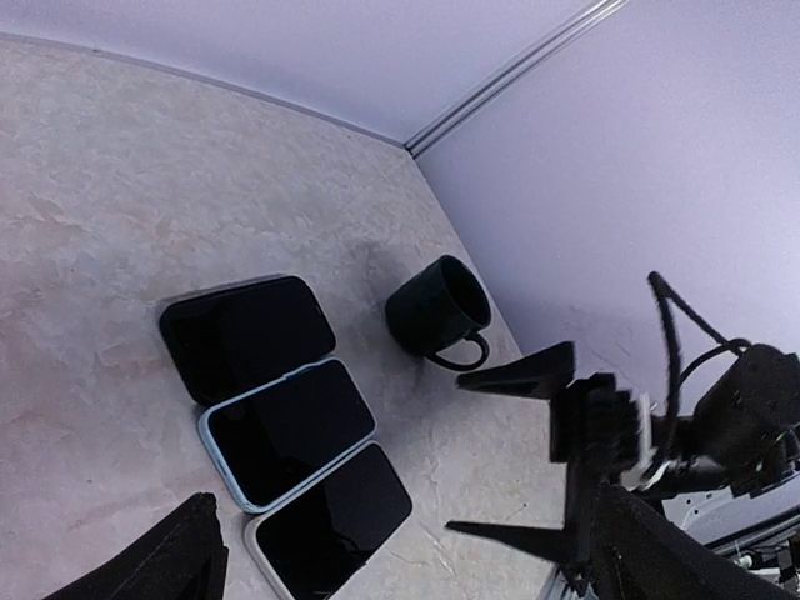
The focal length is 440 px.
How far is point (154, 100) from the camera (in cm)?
36.0
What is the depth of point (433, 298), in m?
0.442
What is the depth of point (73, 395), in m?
0.200
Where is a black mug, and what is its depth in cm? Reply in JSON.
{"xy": [440, 309], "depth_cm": 44.0}
